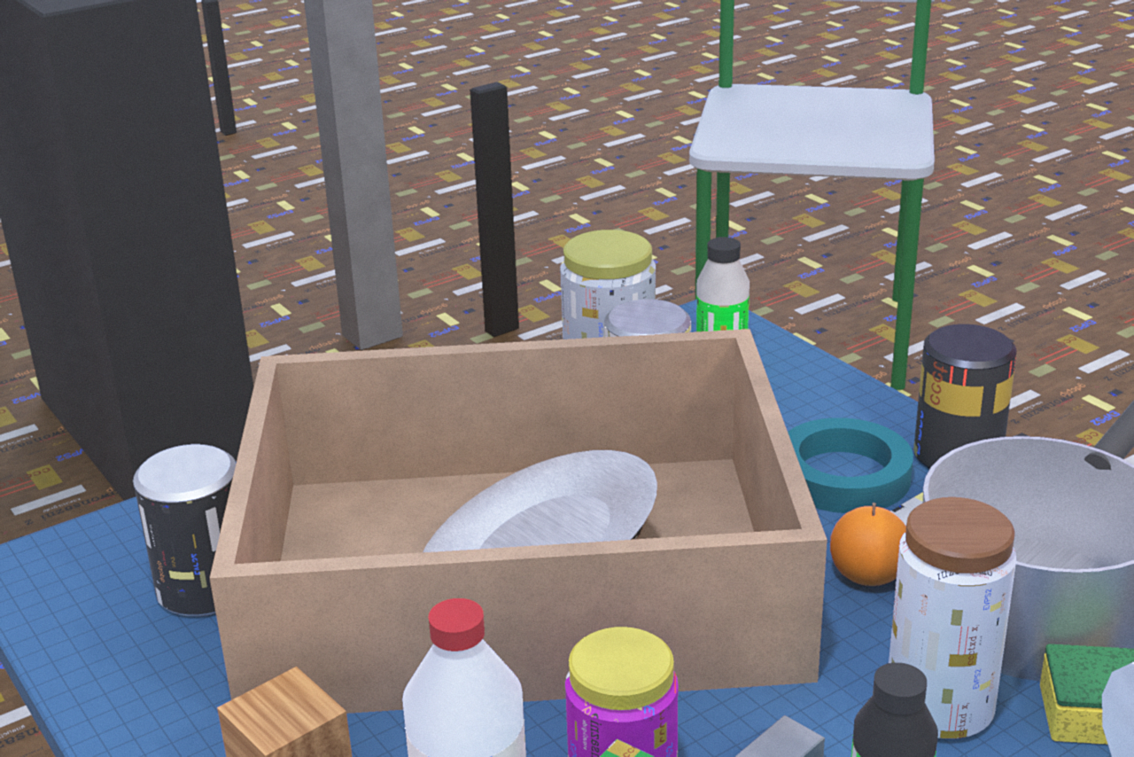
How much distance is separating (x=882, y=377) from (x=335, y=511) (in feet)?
6.274

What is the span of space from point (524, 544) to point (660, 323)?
0.840ft

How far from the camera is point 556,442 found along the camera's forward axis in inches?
50.65

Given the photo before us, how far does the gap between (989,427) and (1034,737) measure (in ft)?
1.037

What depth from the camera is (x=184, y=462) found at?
112.5 cm

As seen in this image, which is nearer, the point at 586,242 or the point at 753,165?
the point at 586,242

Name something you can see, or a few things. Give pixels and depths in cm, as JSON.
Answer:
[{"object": "jar", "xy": [621, 694], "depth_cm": 90.4}]

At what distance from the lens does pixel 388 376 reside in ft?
4.085

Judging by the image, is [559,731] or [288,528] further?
[288,528]

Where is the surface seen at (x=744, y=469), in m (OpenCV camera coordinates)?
(0.144, 0.074, 1.242)

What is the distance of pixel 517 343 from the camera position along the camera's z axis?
125.1cm

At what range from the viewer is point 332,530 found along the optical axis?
4.037 ft

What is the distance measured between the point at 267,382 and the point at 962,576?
56.1cm

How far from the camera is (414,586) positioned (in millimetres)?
997

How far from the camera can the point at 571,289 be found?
1.386m

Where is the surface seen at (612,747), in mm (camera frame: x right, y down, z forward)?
(26, 213, 885)

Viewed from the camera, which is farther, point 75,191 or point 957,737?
point 75,191

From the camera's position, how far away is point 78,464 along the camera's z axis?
2793 millimetres
